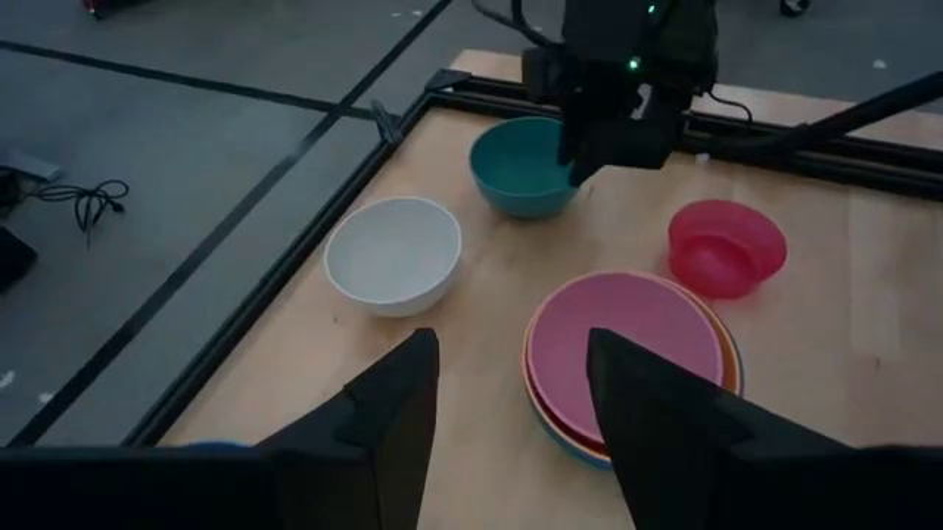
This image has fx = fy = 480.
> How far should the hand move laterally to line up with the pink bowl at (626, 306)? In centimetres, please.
right 11.3 cm
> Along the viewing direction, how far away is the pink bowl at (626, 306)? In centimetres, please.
39.1 cm
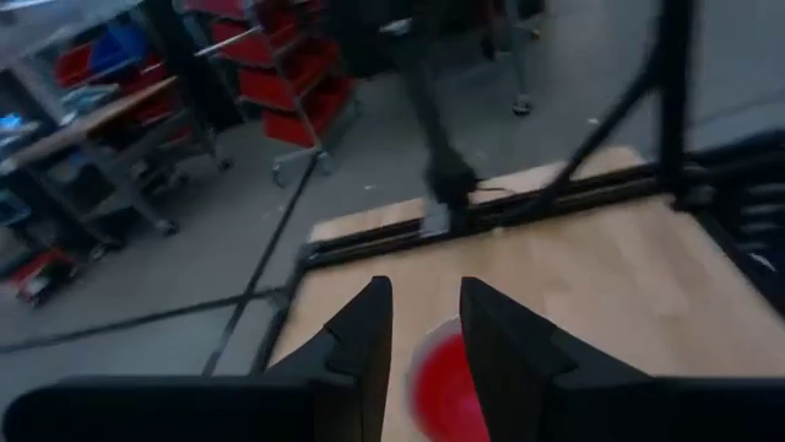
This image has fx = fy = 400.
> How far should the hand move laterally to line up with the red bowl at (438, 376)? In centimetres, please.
right 3.5 cm
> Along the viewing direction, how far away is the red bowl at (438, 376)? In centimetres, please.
42.2 cm
